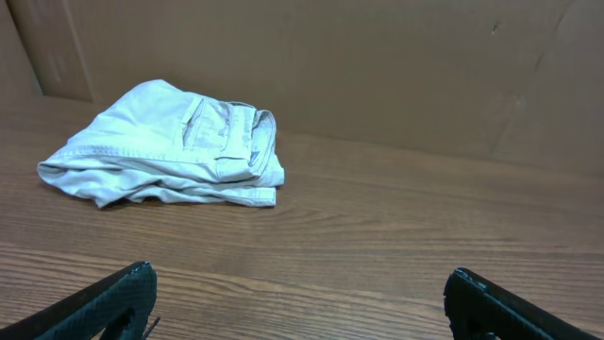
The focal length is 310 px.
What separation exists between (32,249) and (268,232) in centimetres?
22.8

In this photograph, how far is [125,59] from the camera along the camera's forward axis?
55.5 cm

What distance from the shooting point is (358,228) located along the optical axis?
1.265 ft

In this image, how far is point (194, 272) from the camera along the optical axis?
0.962 ft

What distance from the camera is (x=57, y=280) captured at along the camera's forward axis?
0.265m

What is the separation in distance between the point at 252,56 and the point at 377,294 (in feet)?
1.417

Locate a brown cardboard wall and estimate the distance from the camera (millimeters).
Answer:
[378, 65], 537 millimeters

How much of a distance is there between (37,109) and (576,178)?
103.9 cm

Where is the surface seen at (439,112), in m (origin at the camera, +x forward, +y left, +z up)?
(0.579, -0.260, 0.111)

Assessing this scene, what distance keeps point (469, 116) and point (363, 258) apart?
0.400 m

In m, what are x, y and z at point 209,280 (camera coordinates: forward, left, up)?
(0.287, 0.087, -0.103)

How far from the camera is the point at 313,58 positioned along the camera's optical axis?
1.754 feet

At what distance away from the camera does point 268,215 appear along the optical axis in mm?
382

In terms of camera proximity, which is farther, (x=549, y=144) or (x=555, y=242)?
(x=549, y=144)

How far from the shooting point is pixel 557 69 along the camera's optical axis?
1.735 ft

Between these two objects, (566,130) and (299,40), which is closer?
(299,40)

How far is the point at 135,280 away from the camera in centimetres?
8.5

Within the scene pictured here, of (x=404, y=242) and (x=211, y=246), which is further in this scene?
(x=404, y=242)
